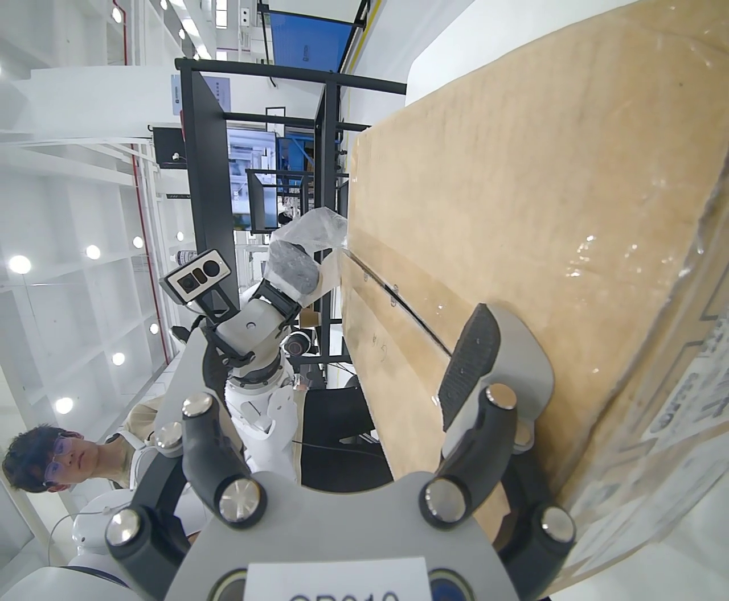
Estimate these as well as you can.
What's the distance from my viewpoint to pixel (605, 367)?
0.064 meters
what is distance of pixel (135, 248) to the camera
4.809 meters
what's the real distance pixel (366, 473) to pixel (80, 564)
0.598 meters
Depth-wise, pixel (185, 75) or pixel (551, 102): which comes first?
pixel (551, 102)
